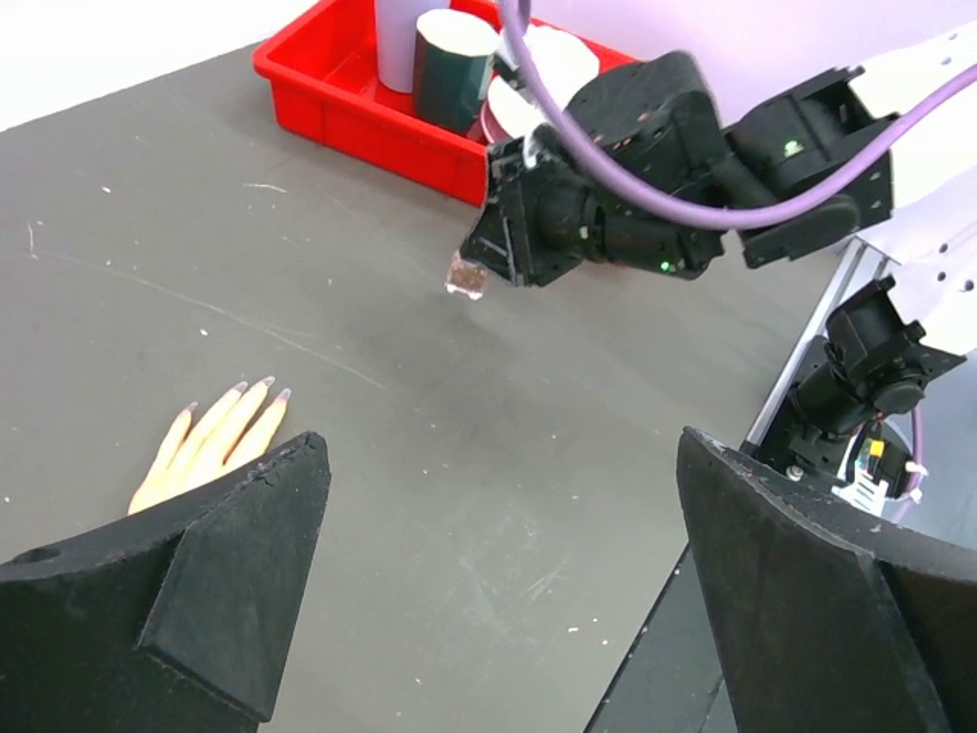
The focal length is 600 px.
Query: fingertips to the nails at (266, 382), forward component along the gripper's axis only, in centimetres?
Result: 20.6 cm
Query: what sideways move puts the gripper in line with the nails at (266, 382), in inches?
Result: 7.2 in left
